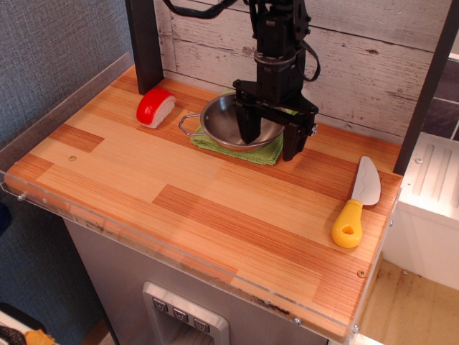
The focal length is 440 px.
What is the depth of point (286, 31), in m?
0.389
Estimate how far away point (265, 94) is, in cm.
43.7
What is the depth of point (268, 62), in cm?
40.3
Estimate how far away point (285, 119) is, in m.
0.445
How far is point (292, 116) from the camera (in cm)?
44.6
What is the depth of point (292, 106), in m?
0.428
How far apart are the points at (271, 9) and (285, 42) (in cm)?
4.1
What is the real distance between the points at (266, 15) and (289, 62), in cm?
4.7
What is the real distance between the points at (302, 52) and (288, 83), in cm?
3.2
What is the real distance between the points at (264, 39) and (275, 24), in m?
0.019
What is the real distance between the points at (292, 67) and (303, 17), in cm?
4.9
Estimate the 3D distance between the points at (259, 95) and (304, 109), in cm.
5.0
